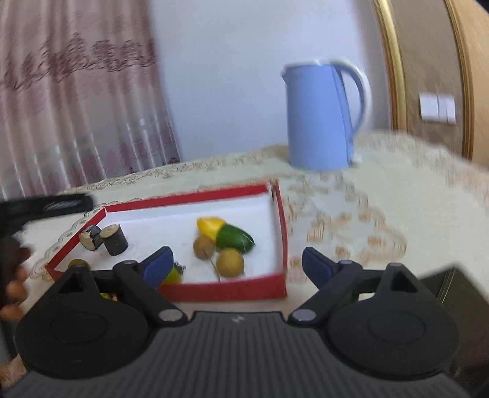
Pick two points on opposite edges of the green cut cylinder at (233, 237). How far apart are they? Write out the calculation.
Physical size ≈ 4.0 cm
Endpoints: (217, 235), (254, 241)
Size in the image = √((254 − 217)² + (241 − 235)²) = 37 px
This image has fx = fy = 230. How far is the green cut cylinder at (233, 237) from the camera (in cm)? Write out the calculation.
Depth = focal length × physical size / size in the image = 230 × 4.0 / 37 = 24.9 cm
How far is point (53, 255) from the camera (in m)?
0.303
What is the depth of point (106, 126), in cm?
98.9
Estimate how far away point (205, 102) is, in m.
1.193
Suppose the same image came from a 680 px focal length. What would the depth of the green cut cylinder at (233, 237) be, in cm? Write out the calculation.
Depth = focal length × physical size / size in the image = 680 × 4.0 / 37 = 73.5 cm
